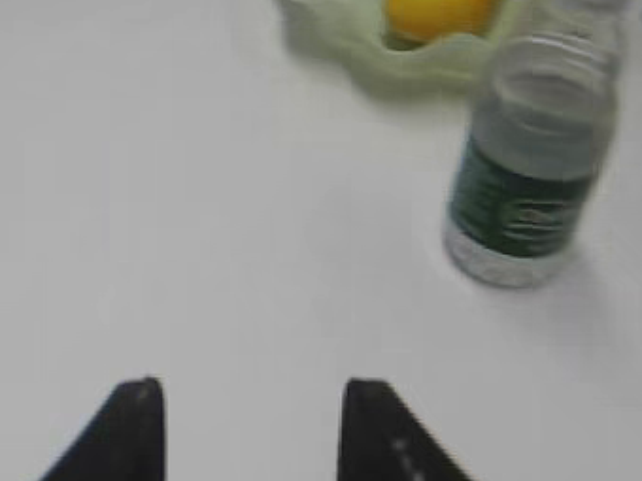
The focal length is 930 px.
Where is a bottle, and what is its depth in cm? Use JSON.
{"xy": [542, 123], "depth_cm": 37.8}
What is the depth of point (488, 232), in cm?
42.4
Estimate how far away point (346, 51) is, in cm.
56.9
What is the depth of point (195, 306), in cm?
43.4
